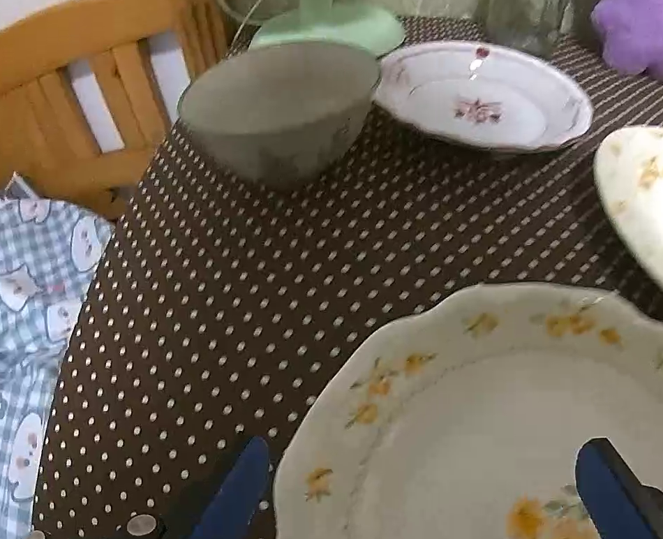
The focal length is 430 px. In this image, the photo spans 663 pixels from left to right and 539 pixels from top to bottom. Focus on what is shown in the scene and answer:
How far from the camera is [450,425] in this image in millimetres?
163

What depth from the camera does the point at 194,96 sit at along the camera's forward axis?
25.4 centimetres

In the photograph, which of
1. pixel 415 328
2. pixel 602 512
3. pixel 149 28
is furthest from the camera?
pixel 149 28

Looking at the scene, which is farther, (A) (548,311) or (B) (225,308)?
(B) (225,308)

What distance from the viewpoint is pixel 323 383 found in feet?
0.644

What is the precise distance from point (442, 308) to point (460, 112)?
0.209 metres

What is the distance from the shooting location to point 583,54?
1.349 ft

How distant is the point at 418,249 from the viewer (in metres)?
0.239

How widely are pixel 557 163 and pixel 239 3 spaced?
459 mm

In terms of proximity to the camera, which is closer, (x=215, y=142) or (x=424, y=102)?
(x=215, y=142)

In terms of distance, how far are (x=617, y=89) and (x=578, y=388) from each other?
1.214 ft

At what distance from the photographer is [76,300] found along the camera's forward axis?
0.539 meters

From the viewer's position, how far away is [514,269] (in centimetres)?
22.4

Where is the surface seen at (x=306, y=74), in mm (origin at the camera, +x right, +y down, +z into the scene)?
(-23, -138, 284)

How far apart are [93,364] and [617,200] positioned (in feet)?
1.034

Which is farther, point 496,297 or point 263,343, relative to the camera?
point 263,343

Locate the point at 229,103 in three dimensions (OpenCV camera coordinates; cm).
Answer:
(-7.3, -11.3, 27.5)

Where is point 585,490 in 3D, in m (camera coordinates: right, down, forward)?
(0.063, 0.056, 0.084)

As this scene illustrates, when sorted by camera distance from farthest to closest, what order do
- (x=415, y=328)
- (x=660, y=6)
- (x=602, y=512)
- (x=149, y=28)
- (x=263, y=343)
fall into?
(x=149, y=28)
(x=660, y=6)
(x=263, y=343)
(x=415, y=328)
(x=602, y=512)

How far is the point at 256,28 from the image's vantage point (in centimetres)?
48.5

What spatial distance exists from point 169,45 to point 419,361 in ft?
1.919

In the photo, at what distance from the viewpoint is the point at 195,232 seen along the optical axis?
10.54 inches
